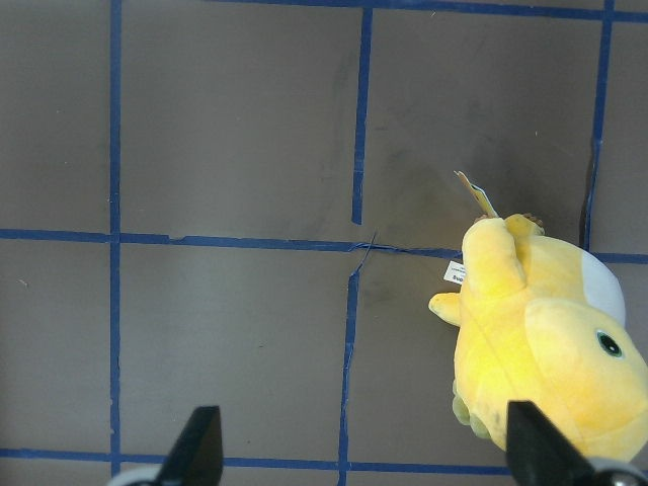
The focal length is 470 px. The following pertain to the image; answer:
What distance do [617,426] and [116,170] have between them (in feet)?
1.503

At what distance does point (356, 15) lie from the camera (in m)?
0.450

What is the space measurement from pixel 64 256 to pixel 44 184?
7.4cm

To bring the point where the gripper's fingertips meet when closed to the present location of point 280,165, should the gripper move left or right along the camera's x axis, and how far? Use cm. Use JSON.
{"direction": "left", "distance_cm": 5.6}

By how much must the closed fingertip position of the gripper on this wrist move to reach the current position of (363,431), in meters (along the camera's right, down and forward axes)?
(0.028, 0.138, 0.332)

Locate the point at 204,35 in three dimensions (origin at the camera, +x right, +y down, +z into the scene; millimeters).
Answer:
(-117, -201, 451)

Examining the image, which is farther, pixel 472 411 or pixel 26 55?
pixel 26 55

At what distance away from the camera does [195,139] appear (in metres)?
0.462

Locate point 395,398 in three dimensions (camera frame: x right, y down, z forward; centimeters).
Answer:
(7.3, 16.0, 48.8)

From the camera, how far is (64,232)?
0.470m

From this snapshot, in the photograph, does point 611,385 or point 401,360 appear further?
point 401,360

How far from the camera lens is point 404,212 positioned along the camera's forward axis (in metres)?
0.469

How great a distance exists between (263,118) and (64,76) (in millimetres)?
198

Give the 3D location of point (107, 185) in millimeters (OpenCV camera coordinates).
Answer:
(-216, -58, 466)

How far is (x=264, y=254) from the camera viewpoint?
1.552 ft

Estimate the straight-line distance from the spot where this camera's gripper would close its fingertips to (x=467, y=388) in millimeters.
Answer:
190

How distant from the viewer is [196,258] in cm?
47.4

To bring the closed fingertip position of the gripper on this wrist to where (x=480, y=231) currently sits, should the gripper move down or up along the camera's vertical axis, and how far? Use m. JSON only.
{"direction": "up", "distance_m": 0.068}

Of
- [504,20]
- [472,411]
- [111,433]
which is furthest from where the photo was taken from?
[111,433]

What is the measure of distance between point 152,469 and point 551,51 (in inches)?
23.08

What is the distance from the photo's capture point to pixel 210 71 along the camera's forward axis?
0.455m

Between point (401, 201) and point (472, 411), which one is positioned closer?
point (472, 411)

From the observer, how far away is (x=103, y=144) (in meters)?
0.462

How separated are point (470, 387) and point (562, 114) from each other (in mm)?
296

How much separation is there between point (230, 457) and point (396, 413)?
0.591ft

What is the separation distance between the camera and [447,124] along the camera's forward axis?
0.460 metres

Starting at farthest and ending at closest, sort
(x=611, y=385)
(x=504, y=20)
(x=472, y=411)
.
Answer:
(x=504, y=20) → (x=472, y=411) → (x=611, y=385)
